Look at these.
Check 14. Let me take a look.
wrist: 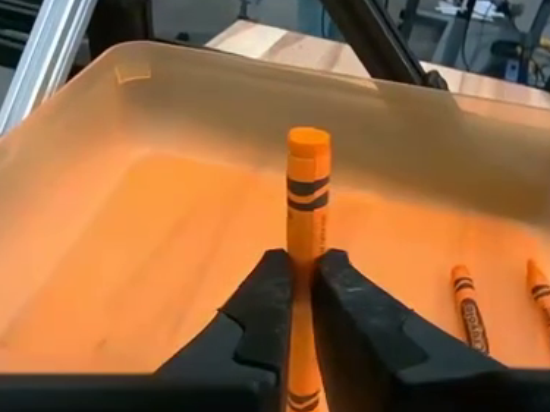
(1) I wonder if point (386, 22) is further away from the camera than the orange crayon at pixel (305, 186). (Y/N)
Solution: Y
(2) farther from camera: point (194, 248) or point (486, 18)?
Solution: That would be point (486, 18).
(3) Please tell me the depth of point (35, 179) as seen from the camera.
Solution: Estimated at 19.8 centimeters.
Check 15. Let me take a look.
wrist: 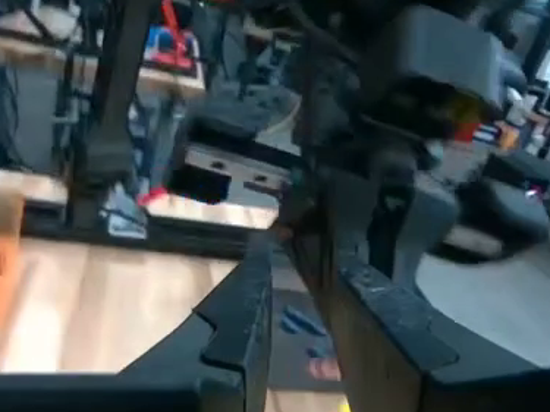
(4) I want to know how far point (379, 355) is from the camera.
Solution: 7.7 centimeters from the camera.
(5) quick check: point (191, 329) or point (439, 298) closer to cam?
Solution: Point (191, 329) sits closer.
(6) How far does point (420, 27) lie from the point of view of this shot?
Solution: I'd estimate 18.7 centimeters.
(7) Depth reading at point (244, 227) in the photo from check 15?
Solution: About 77.8 centimeters from the camera.
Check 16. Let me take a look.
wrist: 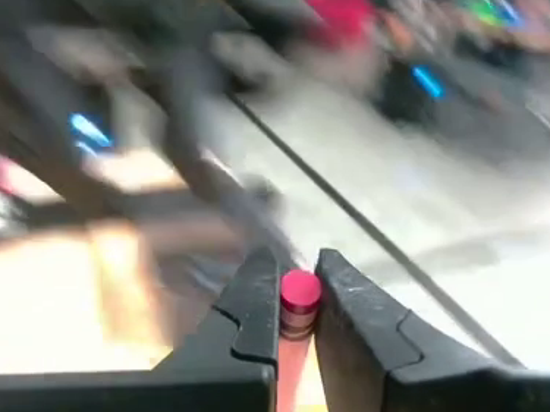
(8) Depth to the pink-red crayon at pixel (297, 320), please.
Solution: About 9.3 centimeters.
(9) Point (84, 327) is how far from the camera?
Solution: Close to 46.7 centimeters.
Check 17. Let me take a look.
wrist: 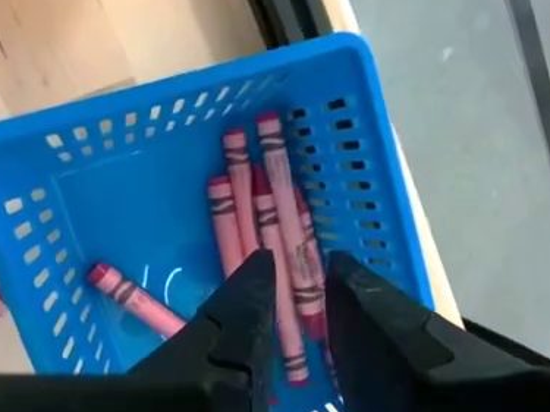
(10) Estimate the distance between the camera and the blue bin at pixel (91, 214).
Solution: Depth: 16.7 centimeters.
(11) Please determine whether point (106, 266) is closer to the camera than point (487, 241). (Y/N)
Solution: Y
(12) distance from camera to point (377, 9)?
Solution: 114.2 centimeters or so.
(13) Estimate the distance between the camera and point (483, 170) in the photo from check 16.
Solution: Its depth is about 313.1 centimeters.
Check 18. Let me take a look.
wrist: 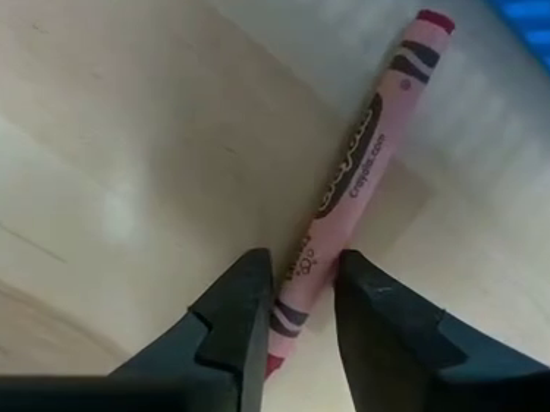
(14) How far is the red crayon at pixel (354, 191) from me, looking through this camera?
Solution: About 9.9 centimeters.
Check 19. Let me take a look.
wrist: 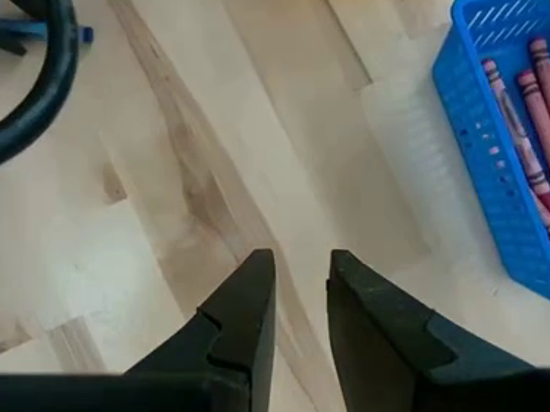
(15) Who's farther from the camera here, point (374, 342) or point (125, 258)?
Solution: I'd go with point (125, 258).
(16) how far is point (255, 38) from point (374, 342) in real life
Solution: Close to 21.3 centimeters.
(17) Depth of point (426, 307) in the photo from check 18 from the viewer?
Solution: Somewhere near 7.9 centimeters.
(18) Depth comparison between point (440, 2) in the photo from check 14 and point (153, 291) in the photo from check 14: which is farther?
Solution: Point (440, 2) in the photo from check 14, I'd say.
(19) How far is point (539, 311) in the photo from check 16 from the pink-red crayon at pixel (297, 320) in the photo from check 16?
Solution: I get 214.8 centimeters.
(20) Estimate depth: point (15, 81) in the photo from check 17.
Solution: Depth: 15.7 centimeters.
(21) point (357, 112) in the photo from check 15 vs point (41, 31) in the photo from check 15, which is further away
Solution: My answer is point (41, 31) in the photo from check 15.
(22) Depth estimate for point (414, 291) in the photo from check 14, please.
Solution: Close to 22.4 centimeters.
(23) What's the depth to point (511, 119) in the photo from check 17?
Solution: Estimated at 133.4 centimeters.
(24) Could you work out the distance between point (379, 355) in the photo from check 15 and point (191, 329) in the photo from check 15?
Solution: Somewhere around 3.0 centimeters.
